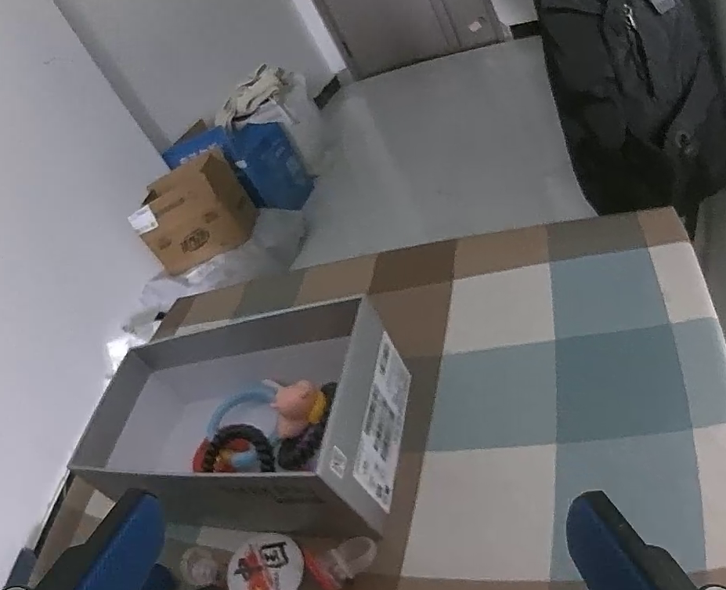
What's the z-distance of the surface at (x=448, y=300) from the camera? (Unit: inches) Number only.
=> 11.5
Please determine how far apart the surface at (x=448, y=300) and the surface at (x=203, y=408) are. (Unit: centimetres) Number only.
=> 17.9
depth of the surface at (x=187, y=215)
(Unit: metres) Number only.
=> 1.135
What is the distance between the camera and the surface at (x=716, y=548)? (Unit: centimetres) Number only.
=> 12.4
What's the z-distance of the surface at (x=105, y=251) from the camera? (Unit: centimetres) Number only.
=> 112.8
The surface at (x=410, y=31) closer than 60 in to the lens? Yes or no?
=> no
